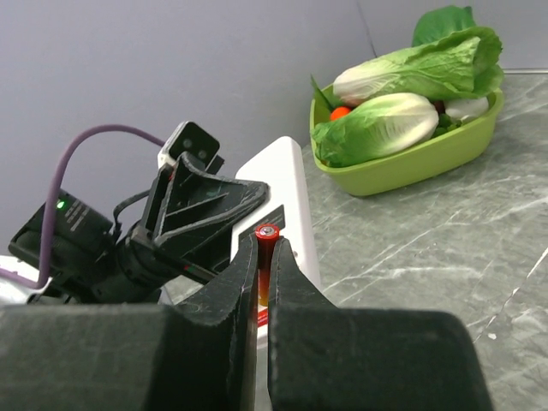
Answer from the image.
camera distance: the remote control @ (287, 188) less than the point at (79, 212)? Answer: Yep.
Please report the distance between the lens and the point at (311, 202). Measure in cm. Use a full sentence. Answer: From the viewpoint of this photo, the point at (311, 202) is 60.5 cm away.
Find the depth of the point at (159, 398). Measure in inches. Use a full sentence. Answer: The point at (159, 398) has a depth from the camera of 1.2 in.
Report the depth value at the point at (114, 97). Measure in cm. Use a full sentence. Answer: From the viewpoint of this photo, the point at (114, 97) is 58.4 cm away.
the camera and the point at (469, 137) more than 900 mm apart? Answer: Nope.
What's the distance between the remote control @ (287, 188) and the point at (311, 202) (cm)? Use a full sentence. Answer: The remote control @ (287, 188) and the point at (311, 202) sit about 41.4 cm from each other.
